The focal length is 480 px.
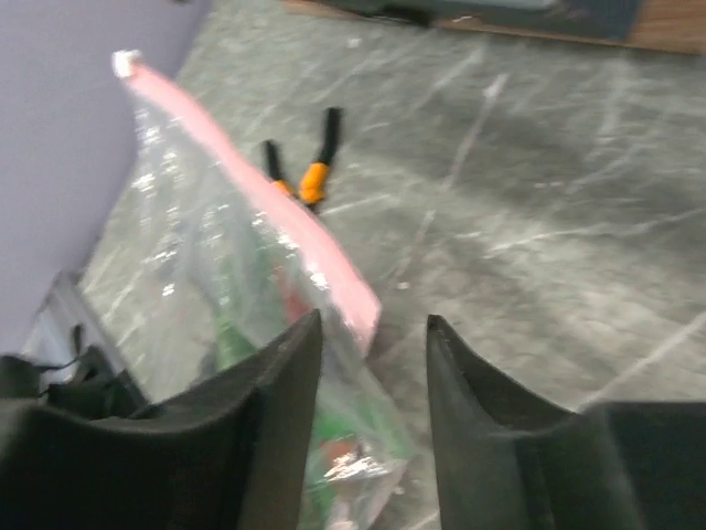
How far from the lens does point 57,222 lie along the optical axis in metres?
0.73

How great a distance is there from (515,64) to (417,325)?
206mm

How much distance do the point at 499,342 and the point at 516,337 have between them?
0.040 ft

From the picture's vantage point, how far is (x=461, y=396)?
0.08 m

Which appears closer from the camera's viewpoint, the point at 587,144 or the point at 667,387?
the point at 667,387

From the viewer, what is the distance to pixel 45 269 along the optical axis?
0.75 meters

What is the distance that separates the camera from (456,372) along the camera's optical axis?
9.3cm

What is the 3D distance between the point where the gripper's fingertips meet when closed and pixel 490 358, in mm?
181

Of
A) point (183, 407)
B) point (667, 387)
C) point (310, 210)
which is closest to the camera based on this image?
point (183, 407)

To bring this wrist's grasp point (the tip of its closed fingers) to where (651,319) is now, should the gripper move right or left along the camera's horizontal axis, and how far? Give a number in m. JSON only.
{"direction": "right", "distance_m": 0.159}

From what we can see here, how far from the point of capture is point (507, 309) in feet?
1.00

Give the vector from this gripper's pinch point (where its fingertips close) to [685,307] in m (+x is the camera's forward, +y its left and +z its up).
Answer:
(0.092, -0.172, -0.005)

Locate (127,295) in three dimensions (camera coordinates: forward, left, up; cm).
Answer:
(62.9, 28.5, -3.9)

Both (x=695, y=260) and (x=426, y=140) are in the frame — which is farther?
(x=426, y=140)

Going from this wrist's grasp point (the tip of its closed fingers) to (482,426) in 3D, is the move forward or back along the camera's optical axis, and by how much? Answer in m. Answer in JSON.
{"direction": "back", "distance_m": 0.087}

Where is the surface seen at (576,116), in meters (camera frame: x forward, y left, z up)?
(0.306, -0.149, 0.099)

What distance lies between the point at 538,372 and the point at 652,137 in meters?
0.16

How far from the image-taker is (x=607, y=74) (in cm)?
29.9

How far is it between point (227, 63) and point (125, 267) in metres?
0.30

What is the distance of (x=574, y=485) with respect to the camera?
35 mm

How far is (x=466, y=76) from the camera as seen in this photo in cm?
37.1

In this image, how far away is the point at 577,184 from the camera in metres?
0.29

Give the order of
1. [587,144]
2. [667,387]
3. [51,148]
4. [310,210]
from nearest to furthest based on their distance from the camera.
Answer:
1. [667,387]
2. [587,144]
3. [310,210]
4. [51,148]

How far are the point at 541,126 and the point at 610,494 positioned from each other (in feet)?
1.08

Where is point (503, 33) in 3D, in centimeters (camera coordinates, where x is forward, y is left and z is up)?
(35.7, -11.6, 17.7)

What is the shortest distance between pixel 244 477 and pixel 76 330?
2.325 ft

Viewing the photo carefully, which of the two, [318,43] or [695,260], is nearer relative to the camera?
[695,260]
